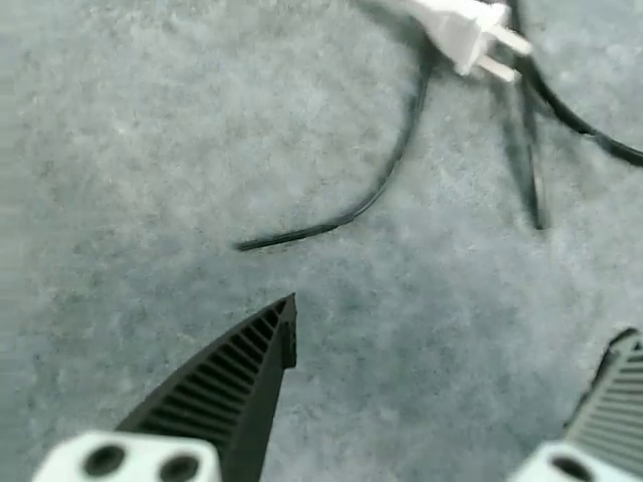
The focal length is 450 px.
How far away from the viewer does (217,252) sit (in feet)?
0.605

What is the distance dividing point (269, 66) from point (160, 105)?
0.163ft

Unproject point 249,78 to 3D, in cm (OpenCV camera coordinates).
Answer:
(-3.0, -6.7, 18.8)

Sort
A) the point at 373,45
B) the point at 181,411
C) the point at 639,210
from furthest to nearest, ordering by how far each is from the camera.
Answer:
the point at 373,45 → the point at 639,210 → the point at 181,411

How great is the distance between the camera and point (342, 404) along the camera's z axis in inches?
6.77

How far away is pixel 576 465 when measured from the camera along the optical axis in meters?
0.069

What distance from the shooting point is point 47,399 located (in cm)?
19.1

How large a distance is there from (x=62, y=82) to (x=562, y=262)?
219 mm

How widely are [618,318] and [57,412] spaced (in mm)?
221

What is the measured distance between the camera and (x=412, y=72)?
0.177 meters

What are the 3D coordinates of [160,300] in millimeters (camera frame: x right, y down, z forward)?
(-66, 24, 187)

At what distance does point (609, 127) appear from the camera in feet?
0.538

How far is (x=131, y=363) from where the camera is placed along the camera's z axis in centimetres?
18.7

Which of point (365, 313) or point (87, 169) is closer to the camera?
point (365, 313)

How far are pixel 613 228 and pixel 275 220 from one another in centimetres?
12.3

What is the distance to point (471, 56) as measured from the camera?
158 mm

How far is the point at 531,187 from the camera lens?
0.167m

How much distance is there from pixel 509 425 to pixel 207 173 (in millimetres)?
150

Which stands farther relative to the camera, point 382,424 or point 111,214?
point 111,214

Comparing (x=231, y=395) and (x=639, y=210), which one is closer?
(x=231, y=395)

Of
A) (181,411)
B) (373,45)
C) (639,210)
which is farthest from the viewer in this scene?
(373,45)

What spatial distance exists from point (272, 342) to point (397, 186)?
89mm

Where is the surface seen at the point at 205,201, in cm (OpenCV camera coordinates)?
(-4.8, -1.7, 18.7)
